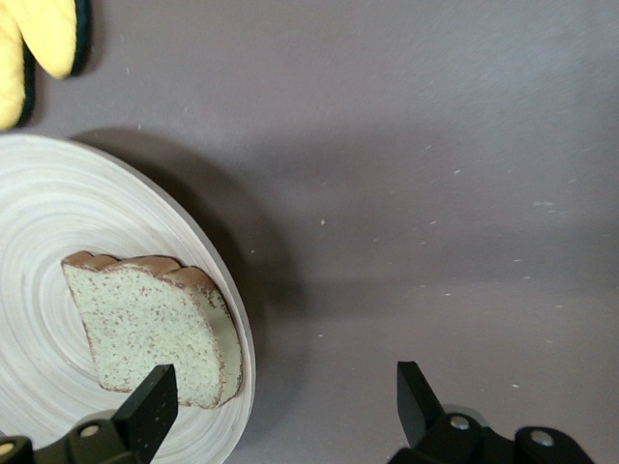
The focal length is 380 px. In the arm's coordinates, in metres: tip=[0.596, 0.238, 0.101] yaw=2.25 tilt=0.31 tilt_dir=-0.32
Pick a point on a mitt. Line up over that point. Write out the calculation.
Mitt: pixel (44, 40)
Going straight down, the gripper lands at: (334, 277)
Gap right in the image ≈ -0.198 m
Gap up in the image ≈ 0.160 m
Image right, in the arm's axes = (cos(yaw), sin(yaw)) = (cos(2.25), sin(2.25)) = (-0.628, 0.778)
Image up, in the arm's axes = (-sin(yaw), cos(yaw)) = (-0.778, -0.628)
Move = gap right · image right + gap up · image up = -0.198 · (-0.628, 0.778) + 0.160 · (-0.778, -0.628) = (0.000, -0.255) m
Goal = tip + move = (0.596, 0.238) + (0.000, -0.255) = (0.596, -0.017) m
Distance to move = √(0.000² + (-0.255)²) = 0.255 m
Lined up before the move (within 0.02 m)? 0.255 ≥ 0.02, so no
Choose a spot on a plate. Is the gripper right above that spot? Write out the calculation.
Plate: pixel (58, 214)
Going straight down, the gripper lands at: (334, 277)
Gap right in the image ≈ -0.212 m
Gap up in the image ≈ 0.040 m
Image right, in the arm's axes = (cos(yaw), sin(yaw)) = (cos(2.25), sin(2.25)) = (-0.628, 0.778)
Image up, in the arm's axes = (-sin(yaw), cos(yaw)) = (-0.778, -0.628)
Move = gap right · image right + gap up · image up = -0.212 · (-0.628, 0.778) + 0.040 · (-0.778, -0.628) = (0.102, -0.190) m
Goal = tip + move = (0.596, 0.238) + (0.102, -0.190) = (0.698, 0.048) m
Distance to move = √(0.102² + (-0.190)²) = 0.216 m
Lined up (within 0.02 m)? 0.216 ≥ 0.02, so no
